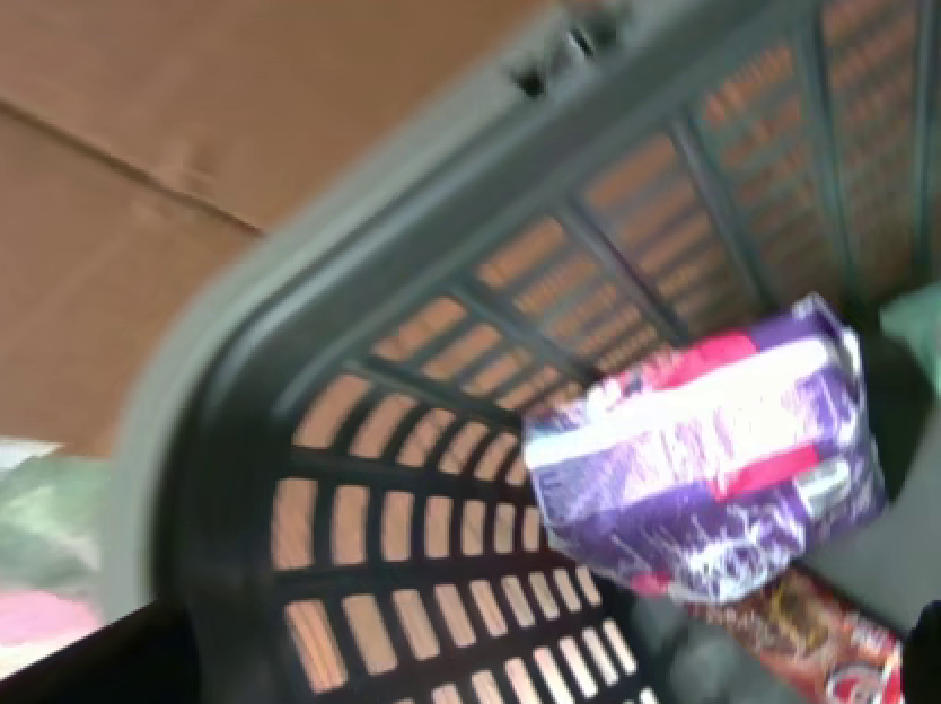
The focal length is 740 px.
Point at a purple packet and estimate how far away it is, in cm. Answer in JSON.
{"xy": [707, 463], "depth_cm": 24.8}
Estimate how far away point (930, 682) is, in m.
0.090
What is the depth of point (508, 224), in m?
0.184
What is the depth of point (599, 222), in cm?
20.0
